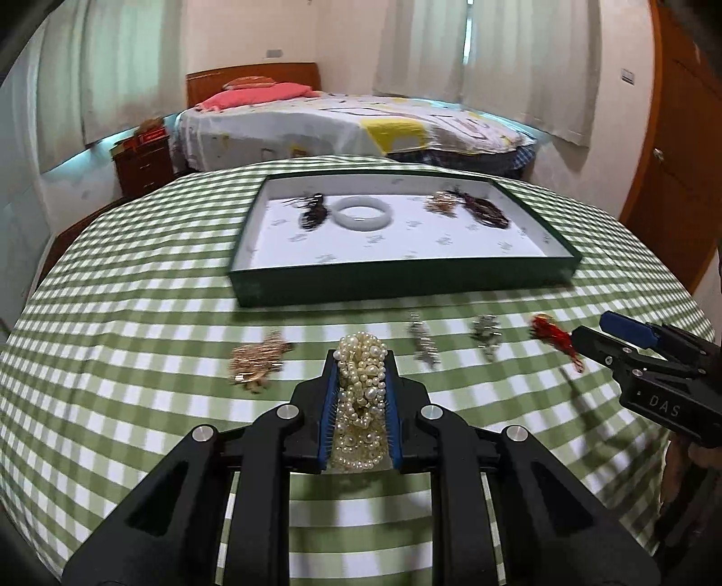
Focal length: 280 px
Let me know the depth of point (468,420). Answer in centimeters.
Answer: 13.9 cm.
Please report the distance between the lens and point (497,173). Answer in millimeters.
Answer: 1136 mm.
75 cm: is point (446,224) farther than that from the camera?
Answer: No.
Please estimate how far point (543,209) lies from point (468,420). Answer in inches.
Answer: 16.9 in.
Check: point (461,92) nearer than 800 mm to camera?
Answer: No.
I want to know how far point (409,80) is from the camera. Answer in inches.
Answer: 62.9 in.
